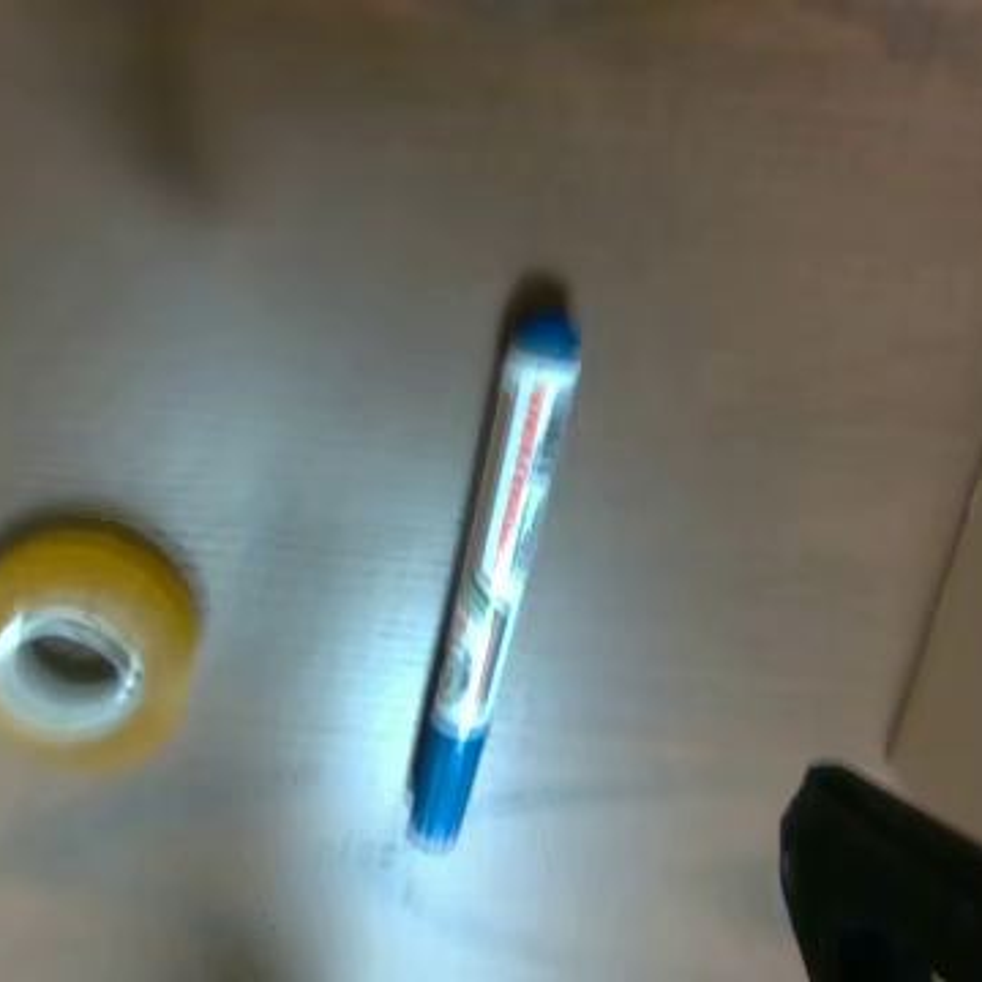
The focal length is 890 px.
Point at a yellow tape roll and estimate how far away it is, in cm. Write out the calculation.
Position in the image: (75, 642)
Edges: (32, 750), (133, 535)
Span in the image = √((133 - 32)² + (750 - 535)²) = 238 px
True span ≈ 5.8 cm
Distance = focal length · true span / span in the image = 890 · 5.8 / 238 = 21.7 cm
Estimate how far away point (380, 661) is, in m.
0.227
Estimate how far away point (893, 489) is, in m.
0.214
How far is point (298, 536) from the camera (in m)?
0.213
